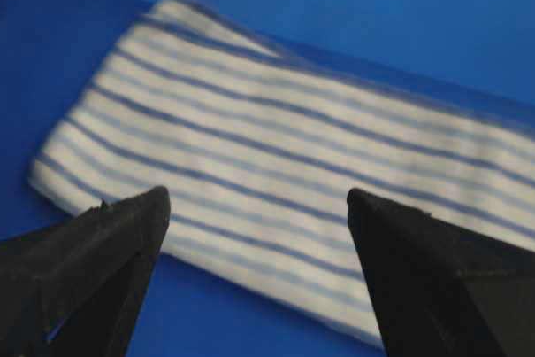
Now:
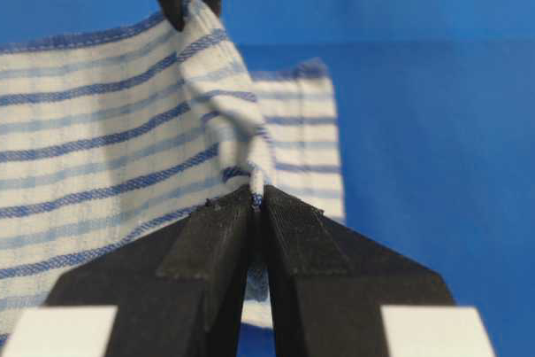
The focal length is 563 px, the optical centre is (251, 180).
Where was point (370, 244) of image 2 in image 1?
on the gripper
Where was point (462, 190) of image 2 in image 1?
out of view
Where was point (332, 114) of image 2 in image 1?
out of view
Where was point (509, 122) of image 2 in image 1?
out of view
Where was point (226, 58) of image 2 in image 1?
out of view
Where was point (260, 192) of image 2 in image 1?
moved
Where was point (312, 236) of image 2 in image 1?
on the gripper
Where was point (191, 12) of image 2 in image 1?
out of view
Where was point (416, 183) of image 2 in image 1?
out of view
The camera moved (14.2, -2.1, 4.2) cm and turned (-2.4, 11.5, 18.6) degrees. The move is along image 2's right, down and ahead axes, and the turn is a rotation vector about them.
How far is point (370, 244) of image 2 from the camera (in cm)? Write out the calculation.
In image 1: it moves with the camera, so can't triangulate
Depth by eye ≈ 11.0 cm
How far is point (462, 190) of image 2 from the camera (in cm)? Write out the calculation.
In image 1: out of view, so can't triangulate
Depth by eye ≈ 28.2 cm
